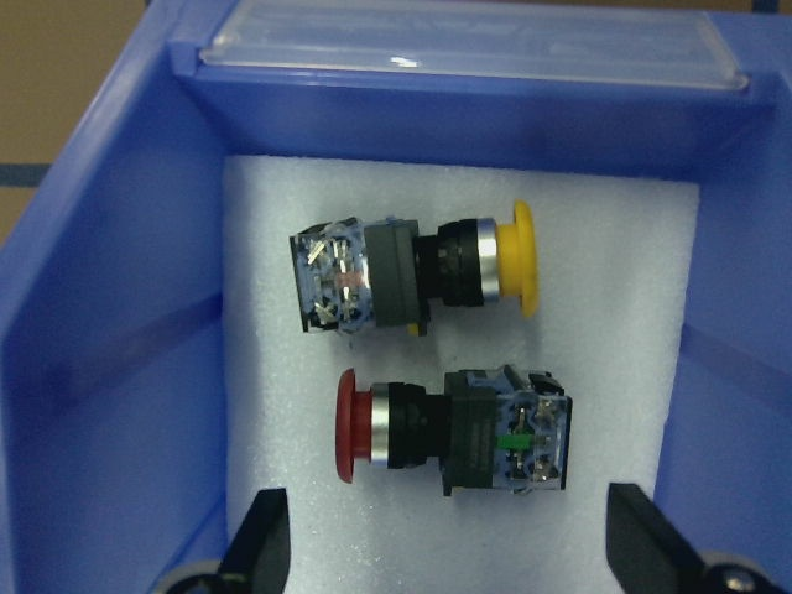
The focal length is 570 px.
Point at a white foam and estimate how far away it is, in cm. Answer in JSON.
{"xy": [614, 235], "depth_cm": 21.0}
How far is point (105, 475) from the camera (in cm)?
15.3
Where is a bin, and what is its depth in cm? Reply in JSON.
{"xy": [114, 399], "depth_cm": 15.5}
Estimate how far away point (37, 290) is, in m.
0.122
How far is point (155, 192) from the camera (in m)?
0.169
